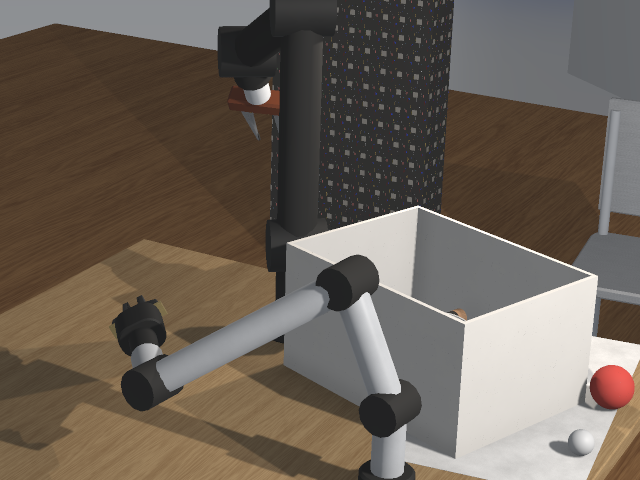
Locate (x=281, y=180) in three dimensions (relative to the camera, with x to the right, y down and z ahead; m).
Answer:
(-0.065, -0.100, 2.479)

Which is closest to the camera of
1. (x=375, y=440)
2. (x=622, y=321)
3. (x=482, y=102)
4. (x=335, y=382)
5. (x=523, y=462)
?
(x=375, y=440)

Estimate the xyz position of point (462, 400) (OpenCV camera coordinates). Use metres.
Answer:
(0.209, 0.236, 2.164)

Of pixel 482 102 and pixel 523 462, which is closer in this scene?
pixel 523 462

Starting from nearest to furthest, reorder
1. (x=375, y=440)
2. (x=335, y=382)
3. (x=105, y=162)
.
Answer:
1. (x=375, y=440)
2. (x=335, y=382)
3. (x=105, y=162)

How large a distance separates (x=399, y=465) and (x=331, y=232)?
50.9 centimetres

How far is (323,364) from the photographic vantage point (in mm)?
2389

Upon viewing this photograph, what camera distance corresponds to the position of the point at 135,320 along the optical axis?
86.43 inches

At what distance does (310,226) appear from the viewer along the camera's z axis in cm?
250.3

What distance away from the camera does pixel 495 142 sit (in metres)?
6.466

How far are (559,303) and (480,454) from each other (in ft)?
0.856

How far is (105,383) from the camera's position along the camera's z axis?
7.844 feet

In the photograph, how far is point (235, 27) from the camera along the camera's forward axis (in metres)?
2.651

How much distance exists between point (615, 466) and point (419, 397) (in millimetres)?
1929

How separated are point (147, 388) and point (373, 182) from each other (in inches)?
112.98

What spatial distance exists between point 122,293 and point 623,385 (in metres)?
0.948

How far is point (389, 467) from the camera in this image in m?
2.061

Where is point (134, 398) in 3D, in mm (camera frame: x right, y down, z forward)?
(-261, 223, 2076)

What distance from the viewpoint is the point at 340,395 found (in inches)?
93.40

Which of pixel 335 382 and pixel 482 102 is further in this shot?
pixel 482 102

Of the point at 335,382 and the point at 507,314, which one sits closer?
the point at 507,314

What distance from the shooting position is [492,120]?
6.782 m

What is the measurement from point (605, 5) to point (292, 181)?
5105 mm
